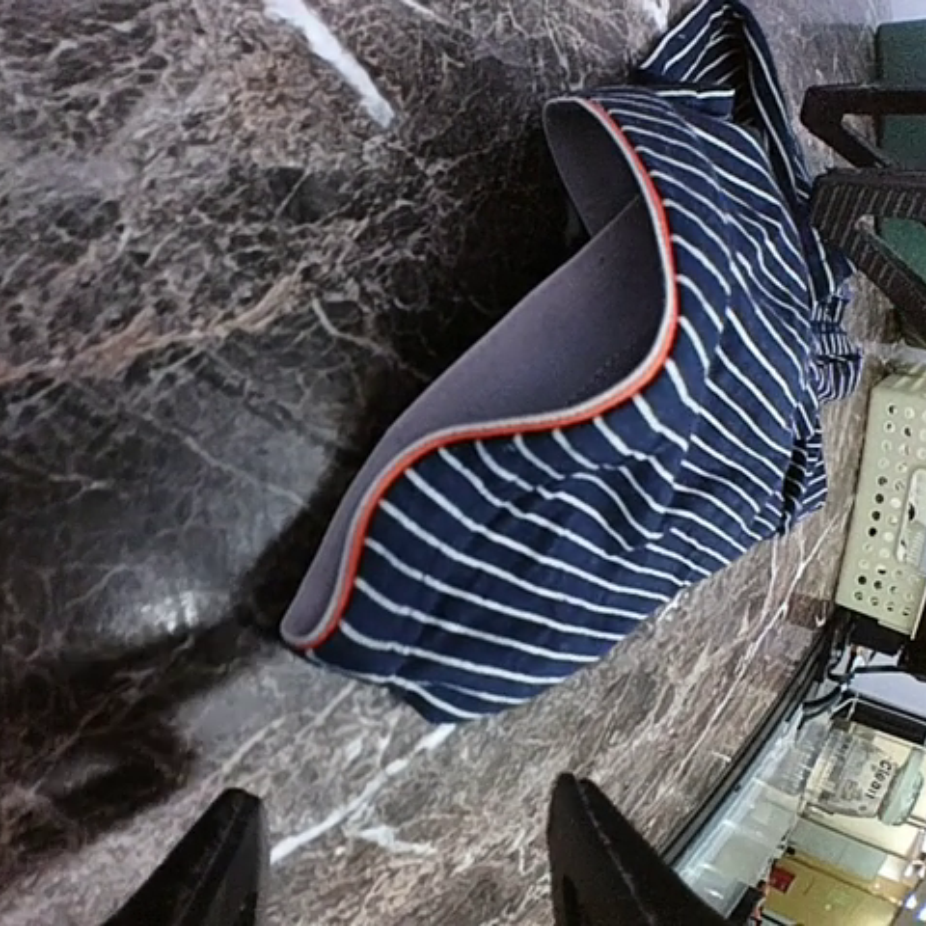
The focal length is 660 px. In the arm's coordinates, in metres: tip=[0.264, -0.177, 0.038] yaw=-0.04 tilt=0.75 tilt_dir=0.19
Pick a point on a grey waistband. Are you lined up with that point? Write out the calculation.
Grey waistband: pixel (566, 367)
Spot straight below the gripper: (300, 731)
Offset right in the picture ≈ 0.028 m
Offset up in the picture ≈ 0.065 m
Picture right, in the arm's axes = (cos(yaw), sin(yaw)) = (cos(-0.04), sin(-0.04)) = (0.999, -0.040)
Picture up, in the arm's axes = (-sin(yaw), cos(yaw)) = (0.040, 0.999)
Move = offset right × picture right + offset up × picture up = 0.028 × (0.999, -0.040) + 0.065 × (0.040, 0.999) = (0.031, 0.064) m
New position = tip + move = (0.264, -0.177) + (0.031, 0.064) = (0.295, -0.113) m
Distance to move = √(0.031² + 0.064²) = 0.071 m
Lined up (within 0.02 m)? 0.071 ≥ 0.02, so no
